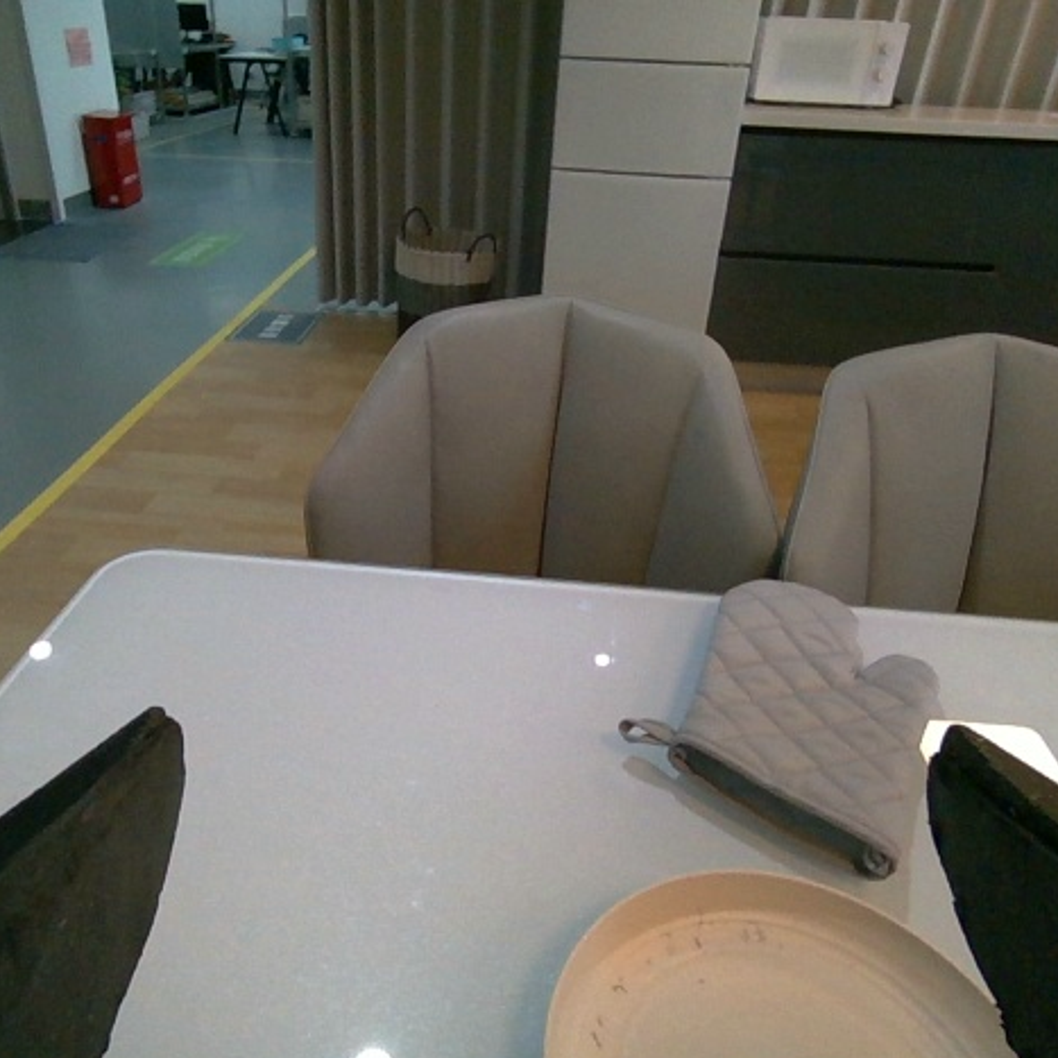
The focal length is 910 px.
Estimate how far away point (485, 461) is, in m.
0.927
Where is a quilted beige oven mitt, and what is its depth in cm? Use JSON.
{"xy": [798, 714], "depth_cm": 58.5}
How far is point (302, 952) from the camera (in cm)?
46.2
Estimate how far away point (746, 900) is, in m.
0.467
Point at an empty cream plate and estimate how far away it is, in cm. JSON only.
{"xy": [764, 997], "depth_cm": 43.4}
